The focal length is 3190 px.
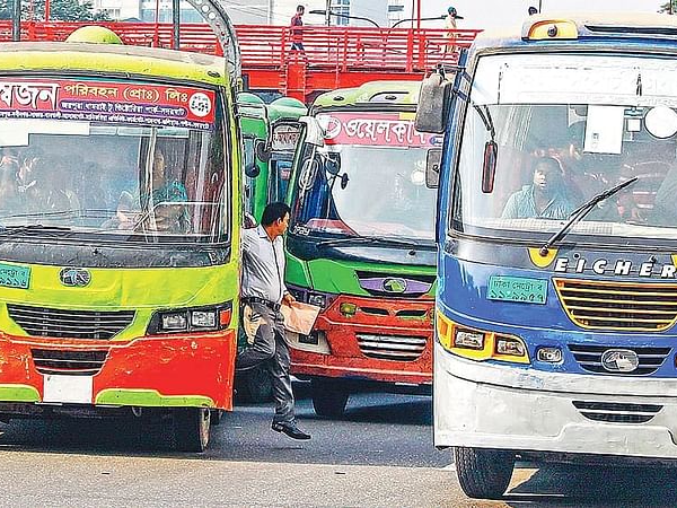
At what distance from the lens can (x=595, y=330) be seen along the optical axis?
1609 centimetres

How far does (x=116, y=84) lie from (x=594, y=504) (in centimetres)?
430

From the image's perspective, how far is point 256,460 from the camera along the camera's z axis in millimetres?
20611

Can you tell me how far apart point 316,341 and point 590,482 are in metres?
5.31

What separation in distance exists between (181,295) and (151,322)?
0.26 metres

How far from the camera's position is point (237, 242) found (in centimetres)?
2022

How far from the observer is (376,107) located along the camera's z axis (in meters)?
26.0

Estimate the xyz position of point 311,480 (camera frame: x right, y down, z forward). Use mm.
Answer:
(-157, 1340, 18907)

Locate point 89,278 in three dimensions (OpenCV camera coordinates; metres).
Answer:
(-1.50, 0.15, 19.19)

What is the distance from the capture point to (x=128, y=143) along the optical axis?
792 inches

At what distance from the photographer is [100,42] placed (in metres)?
25.6

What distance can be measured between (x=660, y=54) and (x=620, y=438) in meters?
2.20

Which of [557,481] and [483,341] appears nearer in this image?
[483,341]

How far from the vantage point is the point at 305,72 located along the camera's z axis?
2788 inches

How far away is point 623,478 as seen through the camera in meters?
20.6

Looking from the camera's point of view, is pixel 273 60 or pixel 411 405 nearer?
pixel 411 405

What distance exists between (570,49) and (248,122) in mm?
14213

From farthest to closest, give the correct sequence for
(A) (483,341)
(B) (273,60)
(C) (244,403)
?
(B) (273,60)
(C) (244,403)
(A) (483,341)

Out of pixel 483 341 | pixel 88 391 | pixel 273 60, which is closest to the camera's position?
pixel 483 341

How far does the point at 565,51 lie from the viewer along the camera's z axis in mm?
17011

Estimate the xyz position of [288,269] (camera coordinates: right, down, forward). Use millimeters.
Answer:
(-402, 122, 25548)

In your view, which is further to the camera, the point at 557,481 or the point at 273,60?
the point at 273,60

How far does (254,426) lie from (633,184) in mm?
8218
